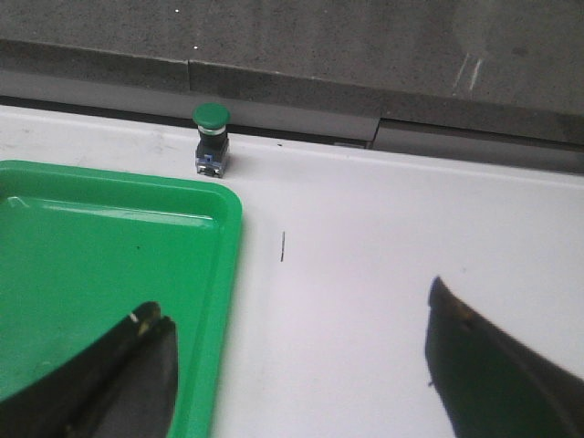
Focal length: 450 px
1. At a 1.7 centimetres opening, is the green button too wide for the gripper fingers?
yes
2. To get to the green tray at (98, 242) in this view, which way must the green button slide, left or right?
left
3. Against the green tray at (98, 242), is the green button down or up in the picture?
up
